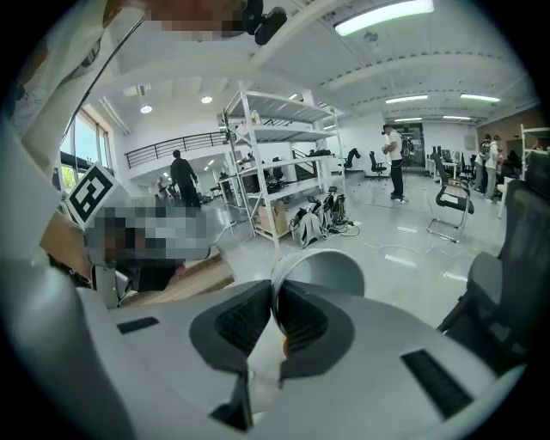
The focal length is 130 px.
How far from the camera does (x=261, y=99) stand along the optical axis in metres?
1.224

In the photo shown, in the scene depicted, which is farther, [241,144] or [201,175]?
[201,175]

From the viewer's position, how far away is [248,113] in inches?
44.01

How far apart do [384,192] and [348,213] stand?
1.839 meters

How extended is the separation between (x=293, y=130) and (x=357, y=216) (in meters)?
1.666

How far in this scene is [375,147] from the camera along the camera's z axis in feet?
13.461

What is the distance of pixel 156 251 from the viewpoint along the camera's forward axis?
4.50 inches

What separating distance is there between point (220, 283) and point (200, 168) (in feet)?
22.120

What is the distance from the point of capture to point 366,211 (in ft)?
6.667

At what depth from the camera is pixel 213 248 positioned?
1531 millimetres

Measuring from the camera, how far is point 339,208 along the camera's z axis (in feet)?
6.009

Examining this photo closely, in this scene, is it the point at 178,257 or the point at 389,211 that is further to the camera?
the point at 389,211

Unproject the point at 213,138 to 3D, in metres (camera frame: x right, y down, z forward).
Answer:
(-3.422, -4.399, 6.186)

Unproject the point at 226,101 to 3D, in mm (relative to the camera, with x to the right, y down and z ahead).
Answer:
(-2570, -6143, 5271)

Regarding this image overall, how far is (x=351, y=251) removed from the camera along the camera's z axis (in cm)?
125.9

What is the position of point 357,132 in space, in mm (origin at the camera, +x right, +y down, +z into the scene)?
(3546, -3633, 4404)

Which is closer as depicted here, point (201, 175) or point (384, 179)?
point (384, 179)

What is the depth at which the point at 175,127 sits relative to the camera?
471.7 cm

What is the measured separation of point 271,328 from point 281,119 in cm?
289.3

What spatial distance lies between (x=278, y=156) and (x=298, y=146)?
6.189 feet

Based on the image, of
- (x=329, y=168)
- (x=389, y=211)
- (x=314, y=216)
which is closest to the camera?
(x=314, y=216)

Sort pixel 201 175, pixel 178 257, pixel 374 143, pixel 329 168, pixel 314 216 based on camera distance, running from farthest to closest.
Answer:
1. pixel 201 175
2. pixel 374 143
3. pixel 329 168
4. pixel 314 216
5. pixel 178 257

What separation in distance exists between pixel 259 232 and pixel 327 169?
2.173 meters
